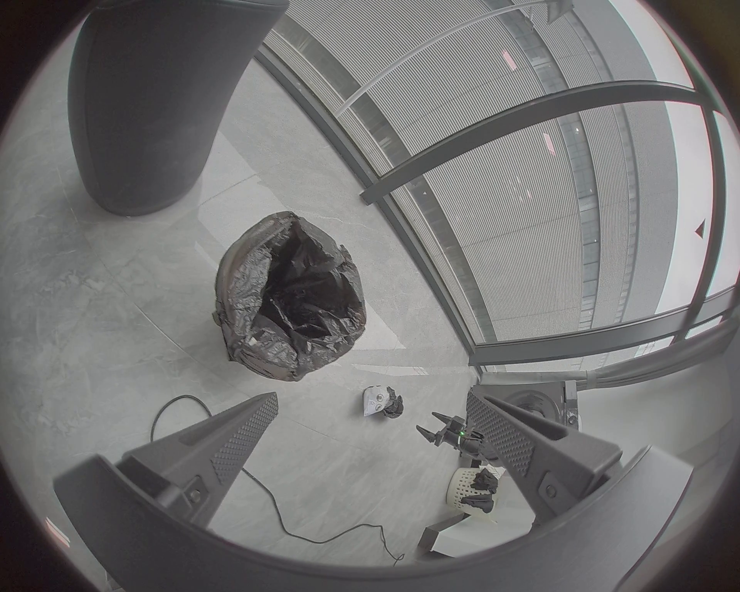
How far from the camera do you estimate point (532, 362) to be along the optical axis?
1273 millimetres

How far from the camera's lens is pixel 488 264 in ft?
3.338

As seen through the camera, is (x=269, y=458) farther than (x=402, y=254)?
No

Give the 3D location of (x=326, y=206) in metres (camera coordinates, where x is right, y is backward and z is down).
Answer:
(-0.159, -0.704, -0.336)

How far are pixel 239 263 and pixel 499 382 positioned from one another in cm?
194.4

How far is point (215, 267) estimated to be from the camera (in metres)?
0.406

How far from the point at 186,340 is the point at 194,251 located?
0.204 meters

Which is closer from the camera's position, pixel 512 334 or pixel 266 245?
pixel 266 245

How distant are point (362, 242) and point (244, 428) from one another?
31.58 inches

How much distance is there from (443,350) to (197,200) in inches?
53.22

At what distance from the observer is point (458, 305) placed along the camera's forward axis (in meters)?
1.317

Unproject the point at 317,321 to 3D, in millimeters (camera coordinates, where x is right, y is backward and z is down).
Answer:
(-95, -359, 45)

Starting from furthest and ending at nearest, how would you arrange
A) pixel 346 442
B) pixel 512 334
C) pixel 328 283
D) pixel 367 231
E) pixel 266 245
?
pixel 512 334 → pixel 367 231 → pixel 346 442 → pixel 328 283 → pixel 266 245

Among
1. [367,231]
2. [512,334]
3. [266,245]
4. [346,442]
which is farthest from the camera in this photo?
[512,334]

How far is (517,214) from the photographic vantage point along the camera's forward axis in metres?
0.768

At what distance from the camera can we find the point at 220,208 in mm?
425

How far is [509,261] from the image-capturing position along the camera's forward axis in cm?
95.5

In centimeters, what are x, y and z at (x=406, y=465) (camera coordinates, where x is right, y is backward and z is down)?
(17.3, -74.5, 77.7)

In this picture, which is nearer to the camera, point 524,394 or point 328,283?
point 328,283

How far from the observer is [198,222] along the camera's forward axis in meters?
0.380

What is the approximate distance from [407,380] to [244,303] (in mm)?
806

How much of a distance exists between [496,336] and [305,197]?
1584 mm

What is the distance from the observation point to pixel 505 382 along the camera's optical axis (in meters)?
1.420
